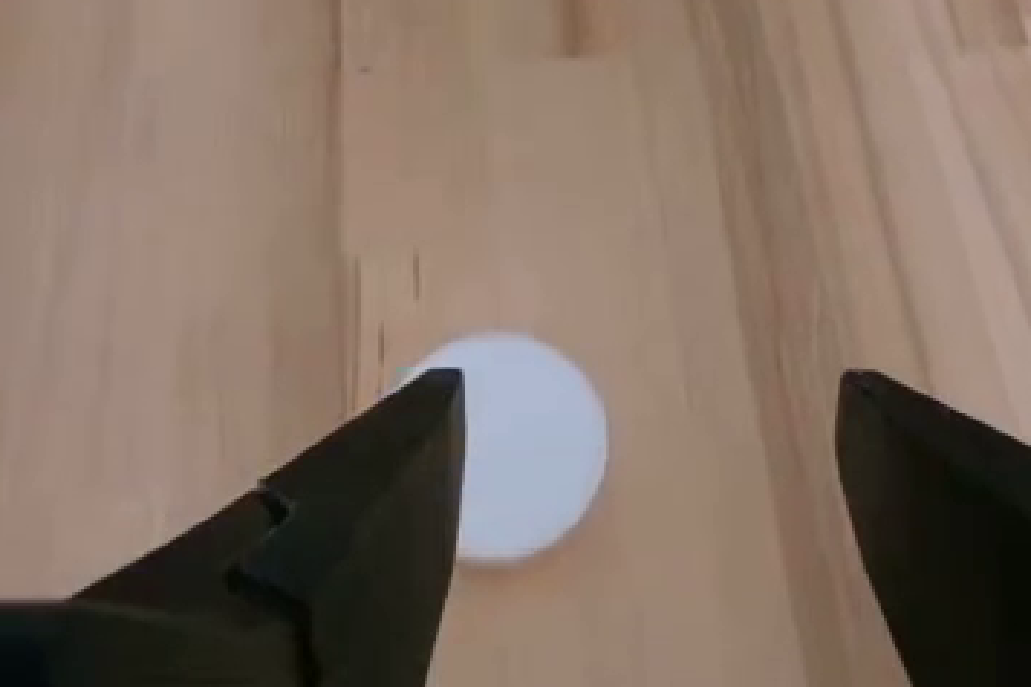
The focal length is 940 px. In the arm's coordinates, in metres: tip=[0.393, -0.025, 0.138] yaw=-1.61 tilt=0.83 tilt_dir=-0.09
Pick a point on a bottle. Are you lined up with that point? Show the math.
Bottle: at (509, 443)
Spot straight below the gripper: (583, 577)
Offset right in the picture ≈ -0.019 m
Offset up in the picture ≈ 0.016 m
Picture right, in the arm's axes = (cos(yaw), sin(yaw)) = (cos(-1.61), sin(-1.61)) = (-0.039, -0.999)
Picture up, in the arm's axes = (-sin(yaw), cos(yaw)) = (0.999, -0.039)
Move = offset right × picture right + offset up × picture up = -0.019 × (-0.039, -0.999) + 0.016 × (0.999, -0.039) = (0.017, 0.018) m
Goal = tip + move = (0.393, -0.025) + (0.017, 0.018) = (0.410, -0.007) m
Distance to move = √(0.017² + 0.018²) = 0.025 m
Lined up (within 0.02 m)? 0.025 ≥ 0.02, so no
